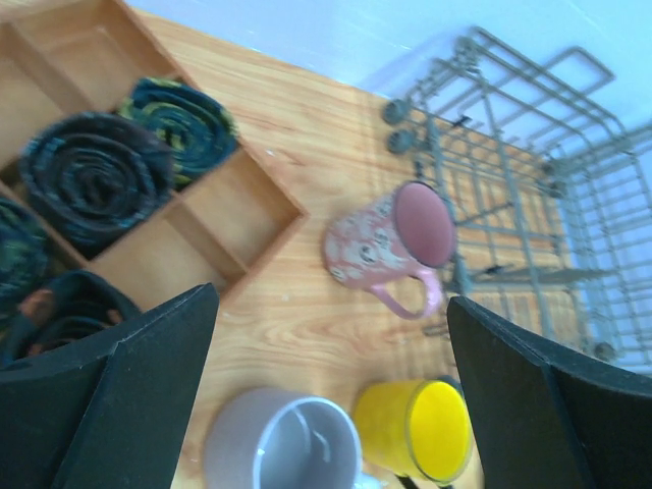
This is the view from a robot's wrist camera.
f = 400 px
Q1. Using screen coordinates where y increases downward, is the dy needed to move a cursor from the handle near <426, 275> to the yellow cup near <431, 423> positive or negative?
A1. positive

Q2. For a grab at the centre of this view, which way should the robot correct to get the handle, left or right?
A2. right

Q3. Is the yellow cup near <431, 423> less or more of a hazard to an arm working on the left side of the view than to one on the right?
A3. less

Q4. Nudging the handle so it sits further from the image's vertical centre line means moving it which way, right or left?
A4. right

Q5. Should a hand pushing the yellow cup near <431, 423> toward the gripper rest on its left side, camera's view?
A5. no

